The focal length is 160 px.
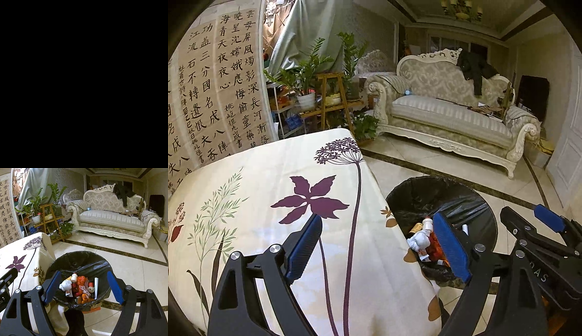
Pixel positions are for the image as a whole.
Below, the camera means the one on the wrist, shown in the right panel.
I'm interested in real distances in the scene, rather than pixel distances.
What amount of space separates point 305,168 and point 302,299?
25.1 centimetres

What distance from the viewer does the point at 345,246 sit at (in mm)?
185

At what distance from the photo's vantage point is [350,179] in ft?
0.93

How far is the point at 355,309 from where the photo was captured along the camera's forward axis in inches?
4.79

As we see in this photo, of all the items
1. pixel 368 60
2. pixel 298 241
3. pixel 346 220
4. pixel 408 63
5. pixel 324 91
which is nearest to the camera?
pixel 298 241

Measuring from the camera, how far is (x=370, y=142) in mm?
1678

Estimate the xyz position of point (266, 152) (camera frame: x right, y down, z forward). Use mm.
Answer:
(-311, -59, 367)

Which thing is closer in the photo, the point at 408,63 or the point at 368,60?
the point at 408,63

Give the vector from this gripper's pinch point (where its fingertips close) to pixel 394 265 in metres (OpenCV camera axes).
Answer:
(0.021, 0.073, 0.034)

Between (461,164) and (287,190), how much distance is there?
1538 mm

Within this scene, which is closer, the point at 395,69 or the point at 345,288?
the point at 345,288

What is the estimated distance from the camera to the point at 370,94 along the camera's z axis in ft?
5.03

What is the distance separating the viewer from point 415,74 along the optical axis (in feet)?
5.64

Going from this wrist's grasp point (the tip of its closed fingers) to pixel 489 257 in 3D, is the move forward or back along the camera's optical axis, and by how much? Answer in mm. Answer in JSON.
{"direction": "back", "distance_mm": 72}

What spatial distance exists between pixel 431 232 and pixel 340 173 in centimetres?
24.3

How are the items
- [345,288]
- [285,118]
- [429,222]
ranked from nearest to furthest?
[345,288]
[429,222]
[285,118]

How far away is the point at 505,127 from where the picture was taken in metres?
1.09

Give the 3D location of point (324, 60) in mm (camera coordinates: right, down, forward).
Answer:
(-441, -946, 1031)

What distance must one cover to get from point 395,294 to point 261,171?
36.3 cm

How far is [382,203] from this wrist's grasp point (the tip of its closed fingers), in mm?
112

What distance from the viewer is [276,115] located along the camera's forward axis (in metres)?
1.10

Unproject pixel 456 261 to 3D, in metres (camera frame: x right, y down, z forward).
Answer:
(0.044, 0.048, 0.070)

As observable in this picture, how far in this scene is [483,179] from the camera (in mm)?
1236

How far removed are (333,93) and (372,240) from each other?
1264mm

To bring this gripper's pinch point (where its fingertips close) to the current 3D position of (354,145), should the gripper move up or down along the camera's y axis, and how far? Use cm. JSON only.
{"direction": "up", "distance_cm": 10.4}

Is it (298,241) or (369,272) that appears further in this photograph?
(369,272)

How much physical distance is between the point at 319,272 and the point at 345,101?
1.26 m
